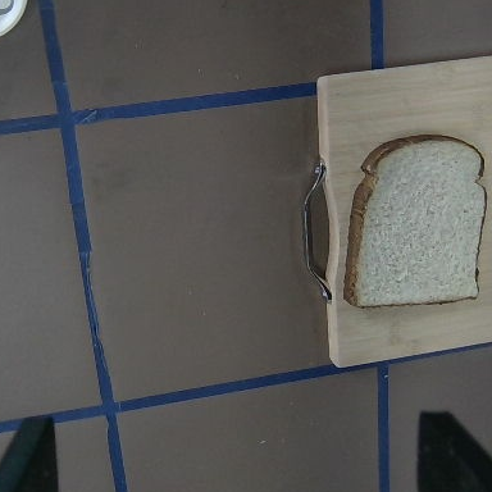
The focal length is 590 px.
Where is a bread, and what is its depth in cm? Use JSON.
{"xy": [420, 199], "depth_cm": 45.2}
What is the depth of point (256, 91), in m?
0.44
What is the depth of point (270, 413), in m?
0.51
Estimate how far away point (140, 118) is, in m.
0.43
